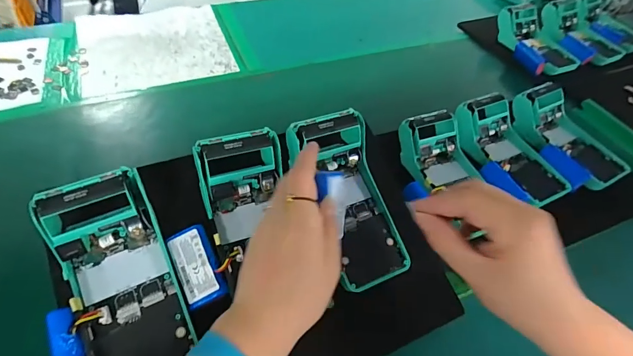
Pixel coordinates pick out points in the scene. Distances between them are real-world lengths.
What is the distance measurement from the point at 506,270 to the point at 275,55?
0.61m

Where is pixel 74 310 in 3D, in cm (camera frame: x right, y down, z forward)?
(-18.4, 10.1, 27.4)

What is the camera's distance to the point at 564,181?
0.50 m

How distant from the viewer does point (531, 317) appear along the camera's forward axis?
0.25m

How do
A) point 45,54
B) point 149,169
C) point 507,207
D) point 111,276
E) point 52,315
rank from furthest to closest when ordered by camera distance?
1. point 45,54
2. point 149,169
3. point 111,276
4. point 52,315
5. point 507,207

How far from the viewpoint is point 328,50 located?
0.75 metres

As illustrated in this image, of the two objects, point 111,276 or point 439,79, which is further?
point 439,79

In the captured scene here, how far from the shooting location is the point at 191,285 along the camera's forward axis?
306 millimetres

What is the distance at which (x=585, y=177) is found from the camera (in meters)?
0.51

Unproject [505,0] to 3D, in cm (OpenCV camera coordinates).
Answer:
(48.2, -45.5, 93.7)

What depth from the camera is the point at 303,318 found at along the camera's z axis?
0.26m

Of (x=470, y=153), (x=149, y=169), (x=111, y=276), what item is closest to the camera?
(x=111, y=276)

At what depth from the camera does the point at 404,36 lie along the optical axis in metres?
0.80

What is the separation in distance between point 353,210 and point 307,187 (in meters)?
0.12

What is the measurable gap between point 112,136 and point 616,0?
1.19 m

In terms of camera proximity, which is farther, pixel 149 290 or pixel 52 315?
pixel 149 290

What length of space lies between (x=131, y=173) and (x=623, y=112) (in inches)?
31.01

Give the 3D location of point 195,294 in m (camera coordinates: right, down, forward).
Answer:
(-0.102, 0.098, 0.303)

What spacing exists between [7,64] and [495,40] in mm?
932

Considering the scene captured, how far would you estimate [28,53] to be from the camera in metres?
0.65

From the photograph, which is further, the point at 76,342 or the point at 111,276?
the point at 111,276

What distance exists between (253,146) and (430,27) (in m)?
0.67

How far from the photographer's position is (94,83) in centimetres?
61.6
